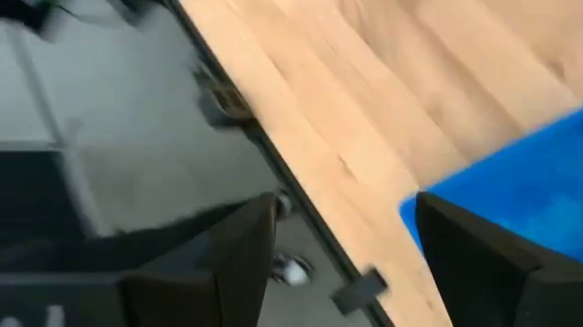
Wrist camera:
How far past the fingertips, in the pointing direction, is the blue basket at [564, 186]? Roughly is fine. 13 centimeters
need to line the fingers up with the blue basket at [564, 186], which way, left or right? right
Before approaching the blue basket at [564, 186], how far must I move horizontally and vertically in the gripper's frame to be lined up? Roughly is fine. right 18 centimeters, then down 6 centimeters
